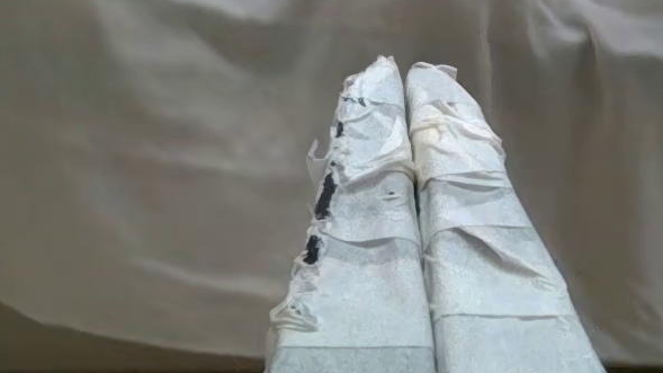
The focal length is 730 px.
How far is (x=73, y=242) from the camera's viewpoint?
1.579 ft

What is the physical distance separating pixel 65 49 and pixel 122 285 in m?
0.155

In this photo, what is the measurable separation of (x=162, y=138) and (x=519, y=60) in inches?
9.49

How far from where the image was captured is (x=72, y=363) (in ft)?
2.412

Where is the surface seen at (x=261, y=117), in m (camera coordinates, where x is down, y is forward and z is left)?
(-0.045, 0.477, 0.045)

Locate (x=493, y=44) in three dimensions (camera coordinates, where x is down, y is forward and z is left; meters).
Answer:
(-0.095, 0.482, -0.108)

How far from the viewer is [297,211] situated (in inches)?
19.18

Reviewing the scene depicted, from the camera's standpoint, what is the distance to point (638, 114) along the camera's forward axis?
503mm

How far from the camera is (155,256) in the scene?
479mm

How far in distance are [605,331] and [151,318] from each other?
377mm

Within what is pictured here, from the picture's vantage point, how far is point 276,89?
1.567ft

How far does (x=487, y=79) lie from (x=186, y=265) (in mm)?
234

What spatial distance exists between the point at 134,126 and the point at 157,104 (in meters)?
0.020

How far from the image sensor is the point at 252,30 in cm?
47.2

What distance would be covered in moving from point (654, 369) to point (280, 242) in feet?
1.636

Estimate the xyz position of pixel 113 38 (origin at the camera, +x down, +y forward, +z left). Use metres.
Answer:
(-0.093, 0.455, 0.137)

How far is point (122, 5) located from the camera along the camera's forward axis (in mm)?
458

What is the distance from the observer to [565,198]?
546 millimetres
